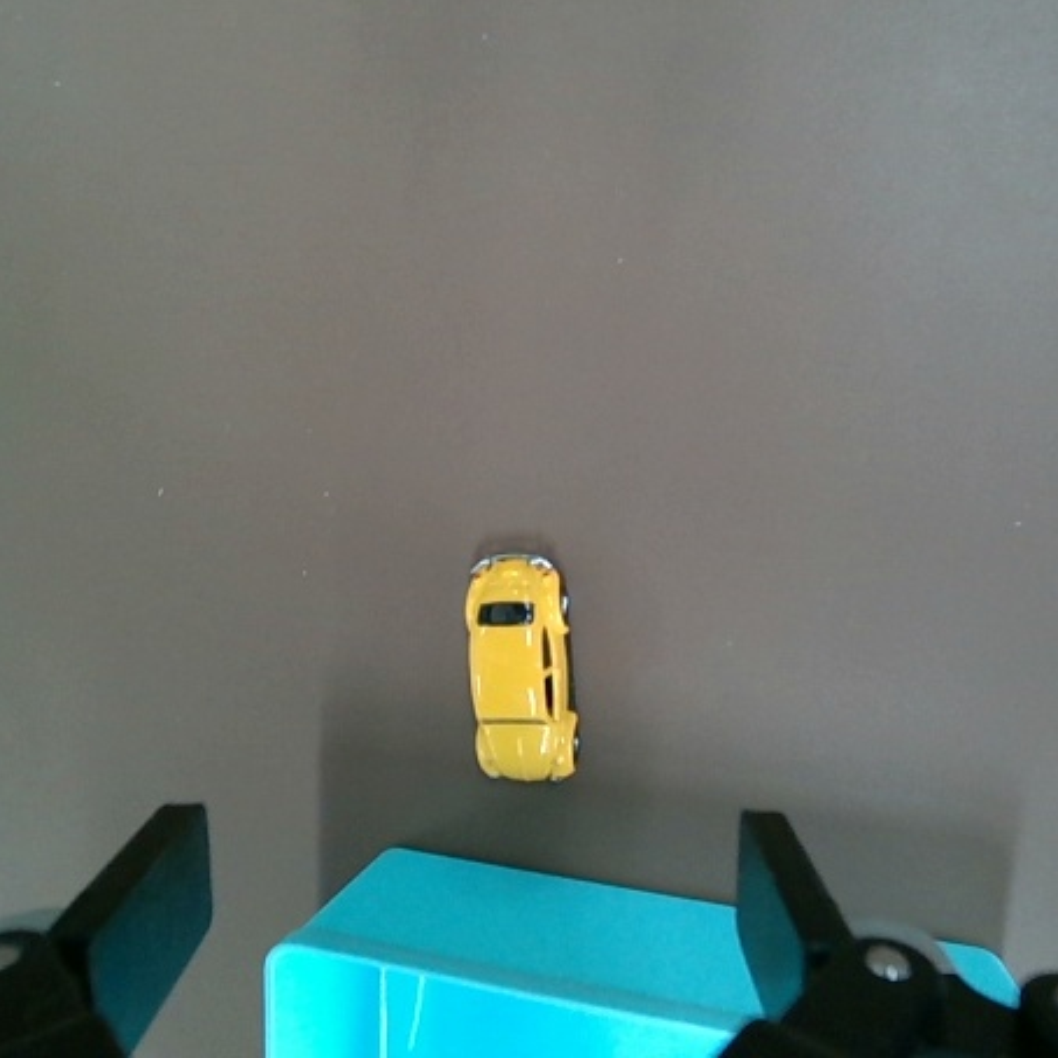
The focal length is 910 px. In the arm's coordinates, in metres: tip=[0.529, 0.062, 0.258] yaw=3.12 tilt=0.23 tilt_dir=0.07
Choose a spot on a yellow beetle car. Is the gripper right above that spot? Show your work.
Yellow beetle car: pixel (518, 597)
Going straight down, the gripper lands at: (640, 555)
Error right in the image ≈ -0.052 m
Error up in the image ≈ -0.015 m
Image right, in the arm's axes = (cos(yaw), sin(yaw)) = (cos(3.12), sin(3.12)) = (-1.000, 0.022)
Image up, in the arm's axes = (-sin(yaw), cos(yaw)) = (-0.022, -1.000)
Move = error right × image right + error up × image up = -0.052 × (-1.000, 0.022) + (-0.015) × (-0.022, -1.000) = (0.052, 0.014) m
Goal = tip + move = (0.529, 0.062) + (0.052, 0.014) = (0.581, 0.076) m
Length of the move = √(0.052² + 0.014²) = 0.054 m
Lined up (within 0.02 m)? 0.054 ≥ 0.02, so no
